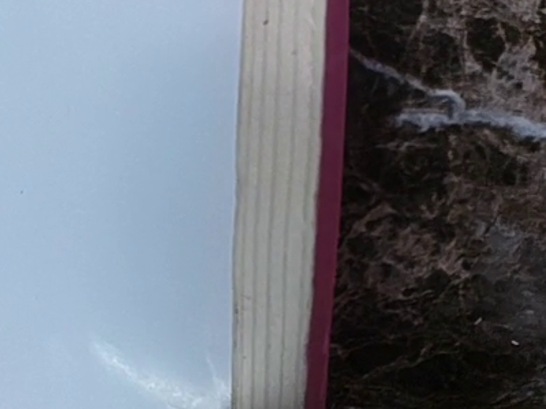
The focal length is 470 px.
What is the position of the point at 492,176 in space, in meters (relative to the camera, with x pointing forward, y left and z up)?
(0.081, -0.041, 0.005)

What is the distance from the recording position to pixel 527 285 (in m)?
0.080

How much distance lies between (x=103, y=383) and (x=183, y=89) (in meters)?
0.075

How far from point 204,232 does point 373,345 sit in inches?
1.66

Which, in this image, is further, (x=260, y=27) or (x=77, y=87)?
(x=77, y=87)

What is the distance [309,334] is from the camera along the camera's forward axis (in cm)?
7.5

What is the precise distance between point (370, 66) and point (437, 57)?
13mm

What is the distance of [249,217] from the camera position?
0.075m

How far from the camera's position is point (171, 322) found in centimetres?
10.1

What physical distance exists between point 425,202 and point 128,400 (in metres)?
0.084

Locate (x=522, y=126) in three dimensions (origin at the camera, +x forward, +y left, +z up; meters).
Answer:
(0.078, -0.046, 0.015)

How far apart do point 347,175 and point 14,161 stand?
0.085m

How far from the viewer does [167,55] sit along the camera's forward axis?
0.094 m

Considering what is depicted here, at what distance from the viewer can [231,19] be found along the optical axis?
0.089 meters

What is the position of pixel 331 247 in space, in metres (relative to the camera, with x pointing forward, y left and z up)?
(0.085, -0.011, -0.008)

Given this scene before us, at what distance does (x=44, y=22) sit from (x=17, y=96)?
0.067 ft

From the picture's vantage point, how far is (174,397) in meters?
0.103

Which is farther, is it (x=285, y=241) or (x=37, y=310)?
(x=37, y=310)

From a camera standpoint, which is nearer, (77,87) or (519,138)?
(519,138)

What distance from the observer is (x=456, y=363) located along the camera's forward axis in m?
0.086

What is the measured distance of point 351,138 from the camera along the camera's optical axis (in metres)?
0.089
